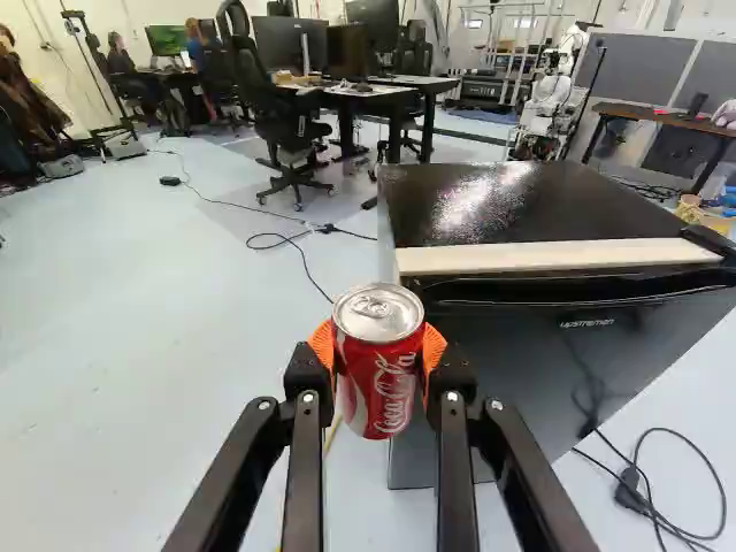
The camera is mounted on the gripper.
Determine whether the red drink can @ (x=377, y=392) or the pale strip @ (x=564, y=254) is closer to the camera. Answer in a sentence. The closer one is the red drink can.
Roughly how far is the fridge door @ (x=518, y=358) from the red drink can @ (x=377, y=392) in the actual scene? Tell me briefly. Approximately 31.2 centimetres.
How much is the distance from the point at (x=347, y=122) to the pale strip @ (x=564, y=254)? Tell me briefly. 342.1 centimetres
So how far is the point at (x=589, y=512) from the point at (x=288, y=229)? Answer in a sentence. The distance is about 204.0 centimetres.
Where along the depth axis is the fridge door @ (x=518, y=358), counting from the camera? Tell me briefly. 40.2 centimetres or so.
